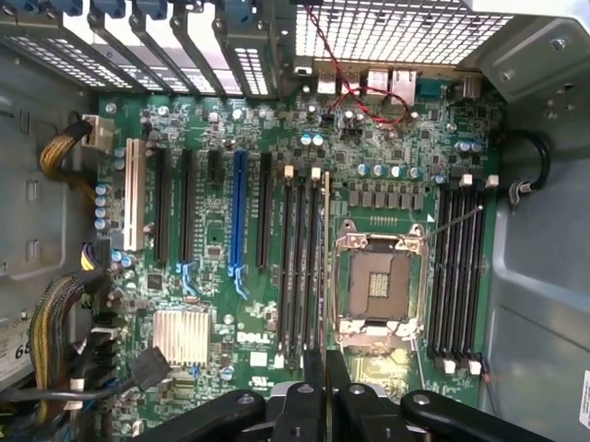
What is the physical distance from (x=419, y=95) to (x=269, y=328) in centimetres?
22.1

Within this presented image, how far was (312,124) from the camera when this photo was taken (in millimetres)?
288

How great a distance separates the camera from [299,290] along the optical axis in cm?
29.5

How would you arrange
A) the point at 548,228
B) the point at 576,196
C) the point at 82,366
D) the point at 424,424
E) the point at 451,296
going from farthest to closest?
the point at 451,296, the point at 82,366, the point at 548,228, the point at 576,196, the point at 424,424

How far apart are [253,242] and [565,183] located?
21.7 cm

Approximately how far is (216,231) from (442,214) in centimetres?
18.2

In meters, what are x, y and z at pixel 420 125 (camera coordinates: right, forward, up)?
(0.101, 0.288, 0.079)

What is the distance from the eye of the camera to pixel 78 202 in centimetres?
27.8

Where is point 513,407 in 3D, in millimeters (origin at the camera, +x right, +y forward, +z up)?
(158, 258, -131)

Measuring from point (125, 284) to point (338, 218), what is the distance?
0.18 metres

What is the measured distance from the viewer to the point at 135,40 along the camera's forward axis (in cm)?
19.2

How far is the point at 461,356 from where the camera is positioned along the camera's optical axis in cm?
28.5

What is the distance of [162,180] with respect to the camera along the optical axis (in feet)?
0.93

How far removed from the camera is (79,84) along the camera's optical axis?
10.56 inches

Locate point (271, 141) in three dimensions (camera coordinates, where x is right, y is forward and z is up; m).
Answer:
(-0.018, 0.289, 0.067)

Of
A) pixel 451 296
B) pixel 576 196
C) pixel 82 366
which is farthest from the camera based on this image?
pixel 451 296

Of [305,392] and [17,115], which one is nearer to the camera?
[305,392]

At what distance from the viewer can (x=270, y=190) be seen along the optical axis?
0.29 meters

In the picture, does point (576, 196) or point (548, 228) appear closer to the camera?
point (576, 196)

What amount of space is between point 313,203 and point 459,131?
0.13 meters

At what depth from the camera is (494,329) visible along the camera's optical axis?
0.945 feet

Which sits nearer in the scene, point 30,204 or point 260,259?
point 30,204

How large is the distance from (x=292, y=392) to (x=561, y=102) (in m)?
0.23
